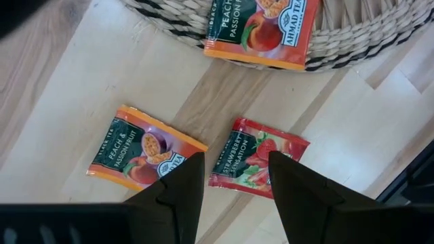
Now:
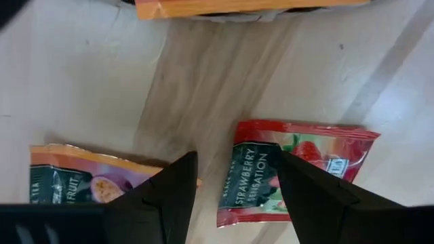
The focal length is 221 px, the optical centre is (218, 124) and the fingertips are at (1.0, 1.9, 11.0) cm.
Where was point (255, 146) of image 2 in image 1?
[241, 135]
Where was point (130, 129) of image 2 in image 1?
[175, 109]
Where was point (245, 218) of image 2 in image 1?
[226, 185]
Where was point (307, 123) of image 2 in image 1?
[272, 128]
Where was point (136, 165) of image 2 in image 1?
[173, 130]
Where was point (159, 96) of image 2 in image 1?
[197, 94]
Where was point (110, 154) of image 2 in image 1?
[160, 121]
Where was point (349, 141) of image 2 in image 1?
[293, 144]
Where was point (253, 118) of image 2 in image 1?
[244, 118]
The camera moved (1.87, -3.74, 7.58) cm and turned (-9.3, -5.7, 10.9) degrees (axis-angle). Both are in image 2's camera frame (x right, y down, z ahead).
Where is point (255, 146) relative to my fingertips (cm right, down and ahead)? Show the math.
Match in image 1: (241, 135)
Lens distortion: small
With the camera's turn undone = (241, 135) rotated by (9.3, 5.7, -10.9) degrees = (262, 92)
Disparity in y = 92 - 146 = -54 px
Pixels from centre = 92 - 124 = -32 px
Depth = (focal length * move down - pixels from centre * move ahead) / disparity = (221 * (-3.74) - (-32) * 7.58) / (-54) = (-826.54 - (-242.56)) / (-54) = -583.98 / (-54) = 10.8 cm
Right of the camera = (x - centre x) * depth / focal length = (255 - 218) * 10.8 / 221 = 1.8 cm
Down from the camera = (y - centre y) * depth / focal length = (146 - 124) * 10.8 / 221 = 1.1 cm
From the fingertips = (right, down, depth) - fingertips = (1.8, 1.1, 10.8) - (1.0, 1.9, 11.0) = (0.8, -0.8, -0.2) cm
Is that point where the fingertips would close? yes
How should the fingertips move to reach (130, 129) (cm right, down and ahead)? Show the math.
Match in image 1: (175, 109)
Lens distortion: small
With the camera's turn undone = (175, 109) rotated by (9.3, 5.7, -10.9) degrees = (191, 79)
Disparity in x = 191 - 130 = 61 px
Pixels from centre = 191 - 218 = -27 px
Depth = (focal length * move right - pixels from centre * move ahead) / disparity = (221 * 1.87 - (-27) * 7.58) / 61 = (413.27 - (-204.66)) / 61 = 617.93 / 61 = 10.1 cm
Right of the camera = (x - centre x) * depth / focal length = (130 - 218) * 10.1 / 221 = -4.0 cm
Down from the camera = (y - centre y) * depth / focal length = (129 - 124) * 10.1 / 221 = 0.2 cm
From the fingertips = (right, down, depth) - fingertips = (-4.0, 0.2, 10.1) - (1.0, 1.9, 11.0) = (-5.0, -1.7, -0.9) cm
Is that point where the fingertips would close? no
